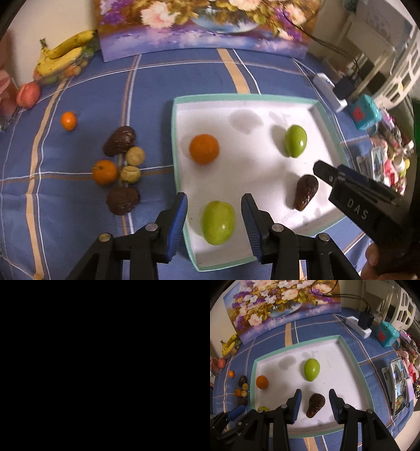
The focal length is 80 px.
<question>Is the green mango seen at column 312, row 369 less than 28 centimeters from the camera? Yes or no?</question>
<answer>Yes.</answer>
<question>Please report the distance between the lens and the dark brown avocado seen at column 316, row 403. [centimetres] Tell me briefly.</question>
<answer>14.5 centimeters or so.</answer>
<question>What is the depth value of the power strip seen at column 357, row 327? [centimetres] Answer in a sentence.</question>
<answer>That's 24.2 centimeters.</answer>
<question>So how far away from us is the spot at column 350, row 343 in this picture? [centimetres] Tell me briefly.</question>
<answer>Maybe 23.2 centimeters.</answer>
